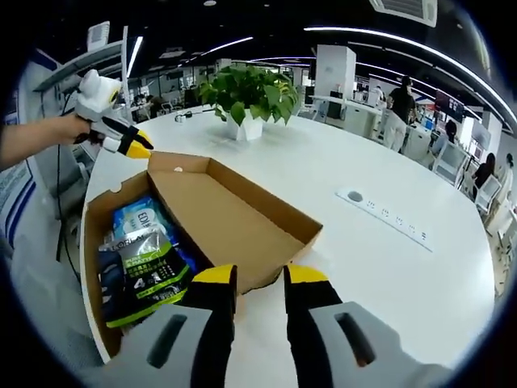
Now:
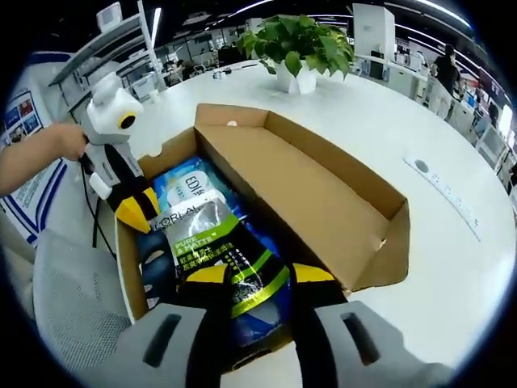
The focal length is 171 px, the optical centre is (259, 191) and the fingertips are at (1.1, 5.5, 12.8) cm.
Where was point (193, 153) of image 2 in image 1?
[145, 192]
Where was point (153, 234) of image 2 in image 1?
[110, 253]
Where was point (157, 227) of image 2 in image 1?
[114, 248]
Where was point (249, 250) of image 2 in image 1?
[176, 266]
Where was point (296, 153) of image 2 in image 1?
[228, 195]
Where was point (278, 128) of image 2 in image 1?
[216, 173]
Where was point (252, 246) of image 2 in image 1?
[178, 263]
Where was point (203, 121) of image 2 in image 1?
[154, 167]
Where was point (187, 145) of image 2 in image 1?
[141, 186]
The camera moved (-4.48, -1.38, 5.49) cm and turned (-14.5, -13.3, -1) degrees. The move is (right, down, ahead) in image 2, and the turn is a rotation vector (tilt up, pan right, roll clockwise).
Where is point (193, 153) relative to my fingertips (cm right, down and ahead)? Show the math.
Same point in image 1: (145, 192)
Lens distortion: too large to triangulate
Depth: about 27.5 cm
Right of the camera: about -11.4 cm
Down from the camera: about -6.6 cm
Offset = (right, down, depth) - fingertips = (-11.4, -6.6, 27.5) - (1.1, 5.5, 12.8) = (-12.5, -12.1, 14.7) cm
Between the fingers? no
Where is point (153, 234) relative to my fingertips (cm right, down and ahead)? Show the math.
Same point in image 1: (110, 253)
Lens distortion: too large to triangulate
Depth: about 16.3 cm
Right of the camera: about -12.2 cm
Down from the camera: about 5.0 cm
Offset = (right, down, depth) - fingertips = (-12.2, 5.0, 16.3) - (1.1, 5.5, 12.8) = (-13.3, -0.5, 3.5) cm
Between the fingers? no
